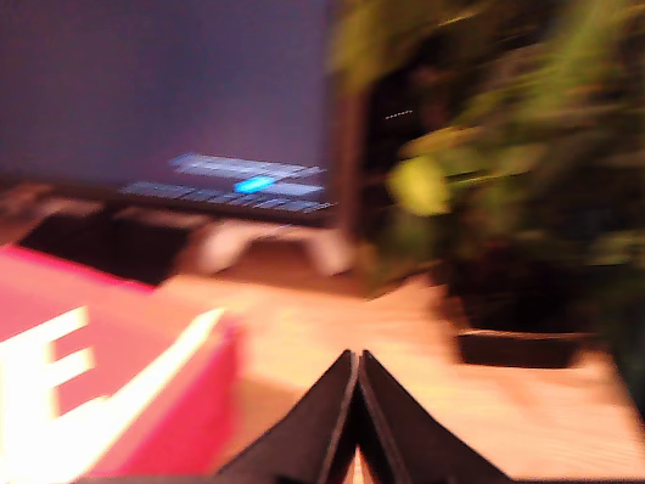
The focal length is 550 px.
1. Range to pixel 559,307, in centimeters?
Approximately 53 cm.
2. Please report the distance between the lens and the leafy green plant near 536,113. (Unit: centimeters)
It's about 37 cm away.
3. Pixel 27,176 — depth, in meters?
Around 0.52 m.
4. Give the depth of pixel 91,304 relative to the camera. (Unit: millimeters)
393 mm or so.
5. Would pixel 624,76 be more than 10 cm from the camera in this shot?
Yes.
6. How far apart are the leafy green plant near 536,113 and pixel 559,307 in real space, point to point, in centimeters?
Estimated: 23 cm.
